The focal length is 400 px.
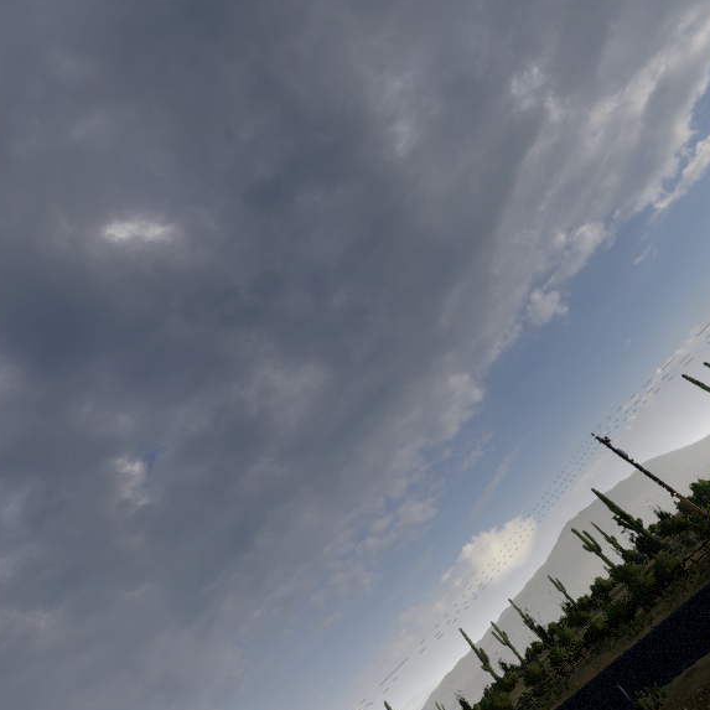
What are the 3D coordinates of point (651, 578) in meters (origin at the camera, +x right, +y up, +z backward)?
(18.33, -14.03, -24.63)

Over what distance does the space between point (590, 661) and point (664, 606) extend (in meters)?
7.52

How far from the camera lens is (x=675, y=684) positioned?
12.4 m

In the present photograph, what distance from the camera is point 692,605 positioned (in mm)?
17887

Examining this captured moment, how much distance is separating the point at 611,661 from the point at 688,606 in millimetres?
6329

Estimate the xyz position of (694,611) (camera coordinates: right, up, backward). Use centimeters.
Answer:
(1438, -1101, -1683)

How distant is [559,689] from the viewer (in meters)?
24.5

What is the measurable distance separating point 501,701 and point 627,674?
23.1 meters

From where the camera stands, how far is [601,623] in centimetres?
2663

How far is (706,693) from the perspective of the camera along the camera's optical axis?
34.4ft

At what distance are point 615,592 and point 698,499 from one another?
46.4 ft

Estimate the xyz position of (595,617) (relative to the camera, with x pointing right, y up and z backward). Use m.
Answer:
(25.75, -28.57, -42.26)

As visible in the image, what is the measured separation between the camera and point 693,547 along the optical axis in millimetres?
30404

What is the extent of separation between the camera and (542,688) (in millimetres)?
27576

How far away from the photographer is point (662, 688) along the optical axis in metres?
13.0

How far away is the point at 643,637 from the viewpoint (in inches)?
784
